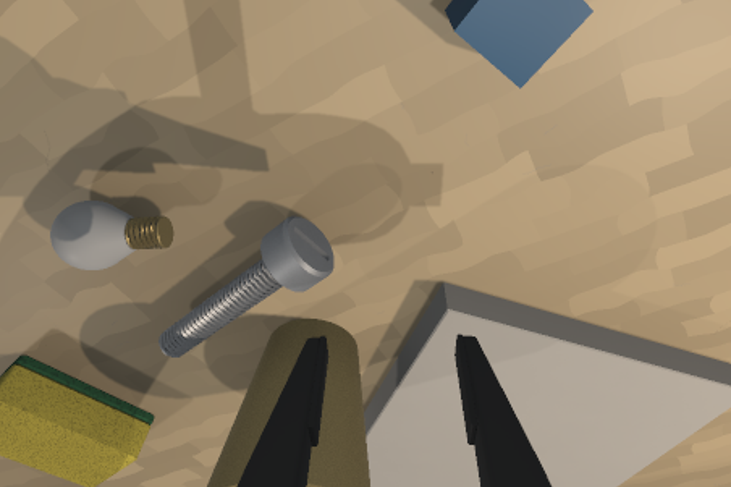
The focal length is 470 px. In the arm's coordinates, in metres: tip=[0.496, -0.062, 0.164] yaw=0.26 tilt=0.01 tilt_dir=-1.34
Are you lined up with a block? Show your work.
Block: at (516, 10)
Spot straight below the gripper: (389, 187)
Error right in the picture ≈ 0.037 m
Error up in the picture ≈ 0.075 m
Picture right, in the arm's axes = (cos(yaw), sin(yaw)) = (cos(0.26), sin(0.26)) = (0.966, 0.257)
Picture up, in the arm's axes = (-sin(yaw), cos(yaw)) = (-0.257, 0.966)
Move = error right · picture right + error up · picture up = 0.037 · (0.966, 0.257) + 0.075 · (-0.257, 0.966) = (0.016, 0.082) m
Goal = tip + move = (0.496, -0.062) + (0.016, 0.082) = (0.512, 0.020) m
Distance to move = √(0.016² + 0.082²) = 0.084 m
Lined up (within 0.02 m)? 0.084 ≥ 0.02, so no
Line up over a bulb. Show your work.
Bulb: at (105, 235)
Spot straight below the gripper: (389, 187)
Error right in the picture ≈ -0.114 m
Error up in the picture ≈ -0.007 m
Picture right, in the arm's axes = (cos(yaw), sin(yaw)) = (cos(0.26), sin(0.26)) = (0.966, 0.257)
Picture up, in the arm's axes = (-sin(yaw), cos(yaw)) = (-0.257, 0.966)
Move = error right · picture right + error up · picture up = -0.114 · (0.966, 0.257) + (-0.007) · (-0.257, 0.966) = (-0.108, -0.036) m
Goal = tip + move = (0.496, -0.062) + (-0.108, -0.036) = (0.388, -0.098) m
Distance to move = √((-0.108)² + (-0.036)²) = 0.114 m
Lined up already (within 0.02 m)? 0.114 ≥ 0.02, so no
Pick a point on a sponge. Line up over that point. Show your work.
Sponge: at (55, 424)
Spot straight below the gripper: (389, 187)
Error right in the picture ≈ -0.188 m
Error up in the picture ≈ -0.133 m
Picture right, in the arm's axes = (cos(yaw), sin(yaw)) = (cos(0.26), sin(0.26)) = (0.966, 0.257)
Picture up, in the arm's axes = (-sin(yaw), cos(yaw)) = (-0.257, 0.966)
Move = error right · picture right + error up · picture up = -0.188 · (0.966, 0.257) + (-0.133) · (-0.257, 0.966) = (-0.147, -0.177) m
Goal = tip + move = (0.496, -0.062) + (-0.147, -0.177) = (0.349, -0.239) m
Distance to move = √((-0.147)² + (-0.177)²) = 0.230 m
Lined up already (within 0.02 m)? 0.230 ≥ 0.02, so no
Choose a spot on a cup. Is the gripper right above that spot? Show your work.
Cup: at (329, 460)
Spot straight below the gripper: (389, 187)
Error right in the picture ≈ -0.025 m
Error up in the picture ≈ -0.077 m
Picture right, in the arm's axes = (cos(yaw), sin(yaw)) = (cos(0.26), sin(0.26)) = (0.966, 0.257)
Picture up, in the arm's axes = (-sin(yaw), cos(yaw)) = (-0.257, 0.966)
Move = error right · picture right + error up · picture up = -0.025 · (0.966, 0.257) + (-0.077) · (-0.257, 0.966) = (-0.004, -0.081) m
Goal = tip + move = (0.496, -0.062) + (-0.004, -0.081) = (0.492, -0.143) m
Distance to move = √((-0.004)² + (-0.081)²) = 0.081 m
Lined up (within 0.02 m)? 0.081 ≥ 0.02, so no
